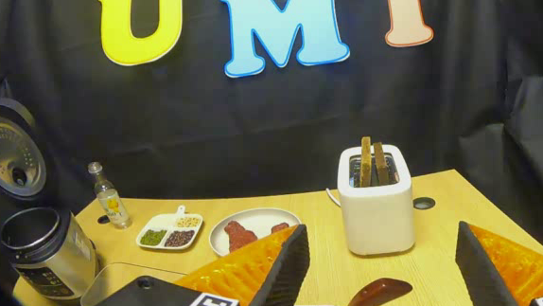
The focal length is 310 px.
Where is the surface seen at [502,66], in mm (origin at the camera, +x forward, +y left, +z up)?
(673, -672, 277)

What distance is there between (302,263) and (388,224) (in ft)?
1.208

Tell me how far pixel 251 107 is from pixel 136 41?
44.1cm

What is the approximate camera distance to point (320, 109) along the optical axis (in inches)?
34.28

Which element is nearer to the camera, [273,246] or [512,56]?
[273,246]

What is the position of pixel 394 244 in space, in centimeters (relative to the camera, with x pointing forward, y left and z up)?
(47.5, -19.4, -18.6)

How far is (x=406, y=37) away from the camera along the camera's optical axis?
76.1 centimetres

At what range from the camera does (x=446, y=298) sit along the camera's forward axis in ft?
1.133

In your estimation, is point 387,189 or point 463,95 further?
point 463,95

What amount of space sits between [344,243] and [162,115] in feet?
2.215

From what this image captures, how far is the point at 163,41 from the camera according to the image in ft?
2.735

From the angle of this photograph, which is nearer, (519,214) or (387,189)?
(387,189)

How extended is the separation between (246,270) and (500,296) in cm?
8.9

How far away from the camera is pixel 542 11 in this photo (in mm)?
477

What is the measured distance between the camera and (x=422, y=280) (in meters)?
0.400

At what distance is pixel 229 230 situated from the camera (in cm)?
66.5

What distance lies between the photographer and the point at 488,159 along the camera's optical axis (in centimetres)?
74.5
